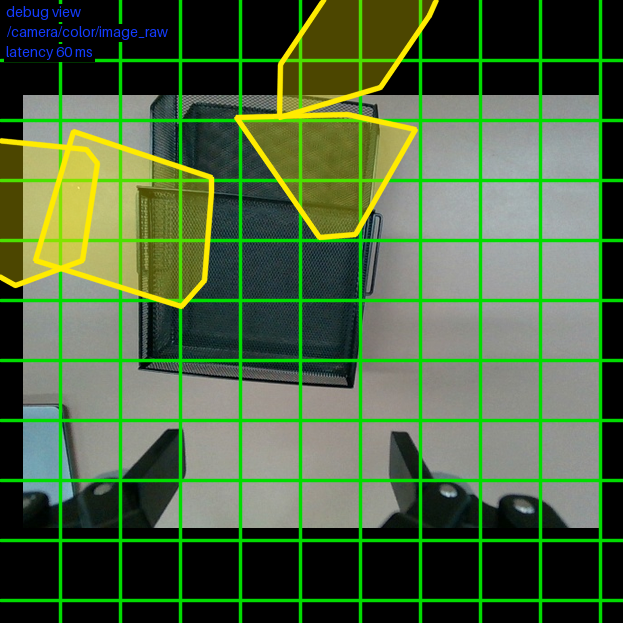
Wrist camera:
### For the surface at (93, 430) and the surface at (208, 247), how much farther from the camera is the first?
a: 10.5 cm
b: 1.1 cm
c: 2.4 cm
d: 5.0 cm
a

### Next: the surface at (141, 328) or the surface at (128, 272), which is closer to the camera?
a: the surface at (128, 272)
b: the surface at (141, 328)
b

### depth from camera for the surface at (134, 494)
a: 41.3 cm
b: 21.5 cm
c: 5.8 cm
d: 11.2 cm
d

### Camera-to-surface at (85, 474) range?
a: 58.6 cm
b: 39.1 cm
a

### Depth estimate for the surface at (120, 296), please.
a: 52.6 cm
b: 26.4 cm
a

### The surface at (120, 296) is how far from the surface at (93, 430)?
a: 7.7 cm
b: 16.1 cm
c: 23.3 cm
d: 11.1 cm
c

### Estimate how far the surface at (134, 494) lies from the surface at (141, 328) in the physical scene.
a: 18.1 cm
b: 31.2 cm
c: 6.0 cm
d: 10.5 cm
b

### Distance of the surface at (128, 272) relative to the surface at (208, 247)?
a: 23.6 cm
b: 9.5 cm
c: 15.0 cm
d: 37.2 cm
c

